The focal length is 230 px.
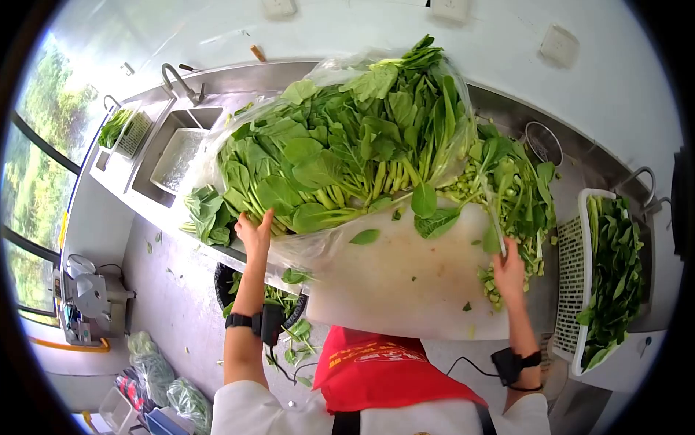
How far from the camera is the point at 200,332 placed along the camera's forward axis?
1341 millimetres

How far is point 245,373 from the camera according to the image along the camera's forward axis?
257mm

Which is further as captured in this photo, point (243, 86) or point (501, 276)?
point (243, 86)

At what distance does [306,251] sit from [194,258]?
5.345 ft

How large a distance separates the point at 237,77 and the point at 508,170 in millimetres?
1069

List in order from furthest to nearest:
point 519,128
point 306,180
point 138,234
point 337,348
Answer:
point 138,234
point 519,128
point 337,348
point 306,180

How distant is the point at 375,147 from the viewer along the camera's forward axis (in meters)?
0.41

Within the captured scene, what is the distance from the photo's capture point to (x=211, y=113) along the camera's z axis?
98.5 centimetres

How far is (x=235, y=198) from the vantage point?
0.49 m

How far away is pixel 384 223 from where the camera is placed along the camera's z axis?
1.806 feet

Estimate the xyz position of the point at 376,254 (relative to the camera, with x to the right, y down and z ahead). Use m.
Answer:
(0.071, 0.089, 0.539)

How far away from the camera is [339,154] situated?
42.6 cm

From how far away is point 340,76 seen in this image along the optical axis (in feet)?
1.49

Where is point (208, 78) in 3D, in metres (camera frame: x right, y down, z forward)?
(-0.700, -0.682, 0.807)

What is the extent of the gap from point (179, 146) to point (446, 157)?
52.24 inches

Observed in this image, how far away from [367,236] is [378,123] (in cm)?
27.0

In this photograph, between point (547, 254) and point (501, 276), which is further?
point (547, 254)

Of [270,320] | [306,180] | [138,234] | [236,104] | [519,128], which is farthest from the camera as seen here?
[138,234]

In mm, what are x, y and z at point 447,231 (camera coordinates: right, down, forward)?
(252, 38, 530)

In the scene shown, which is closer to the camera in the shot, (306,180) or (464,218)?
(306,180)

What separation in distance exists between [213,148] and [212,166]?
51mm

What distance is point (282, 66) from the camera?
0.76m

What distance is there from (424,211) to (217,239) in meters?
0.59
